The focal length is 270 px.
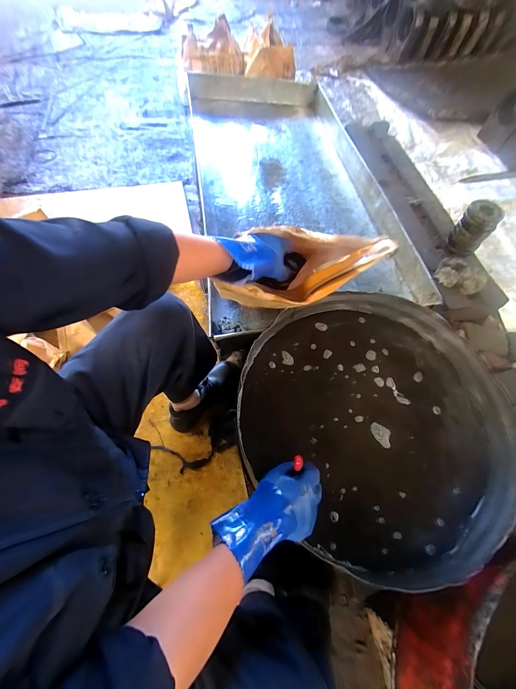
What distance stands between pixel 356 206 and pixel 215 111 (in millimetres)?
928

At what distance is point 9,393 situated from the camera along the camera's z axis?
21.9 centimetres

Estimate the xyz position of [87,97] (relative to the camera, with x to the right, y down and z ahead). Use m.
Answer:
(-1.012, -1.460, 1.607)

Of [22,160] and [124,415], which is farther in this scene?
[22,160]

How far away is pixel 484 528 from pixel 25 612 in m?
0.66

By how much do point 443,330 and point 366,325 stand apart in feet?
0.58

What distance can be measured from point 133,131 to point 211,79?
1.685 feet

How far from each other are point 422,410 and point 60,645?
0.68 metres

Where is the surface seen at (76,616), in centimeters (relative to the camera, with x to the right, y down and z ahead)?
(-13.1, 19.7, 19.6)

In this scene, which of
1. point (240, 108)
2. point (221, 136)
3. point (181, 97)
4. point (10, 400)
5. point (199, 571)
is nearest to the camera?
point (10, 400)

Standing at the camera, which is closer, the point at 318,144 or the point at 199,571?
the point at 199,571

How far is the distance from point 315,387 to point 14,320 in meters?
0.54

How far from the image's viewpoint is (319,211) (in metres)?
1.12

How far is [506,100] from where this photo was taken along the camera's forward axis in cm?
148.2

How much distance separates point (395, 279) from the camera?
96.9cm

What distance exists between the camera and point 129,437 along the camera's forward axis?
17.75 inches

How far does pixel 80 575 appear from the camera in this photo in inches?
7.89

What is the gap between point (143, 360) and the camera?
0.47 metres

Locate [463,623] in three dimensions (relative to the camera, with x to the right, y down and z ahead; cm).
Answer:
(31.9, 43.3, 42.2)

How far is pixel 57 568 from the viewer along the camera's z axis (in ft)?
0.65

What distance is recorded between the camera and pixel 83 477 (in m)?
0.26

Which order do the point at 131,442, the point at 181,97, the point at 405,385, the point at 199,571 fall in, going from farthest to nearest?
1. the point at 181,97
2. the point at 405,385
3. the point at 131,442
4. the point at 199,571
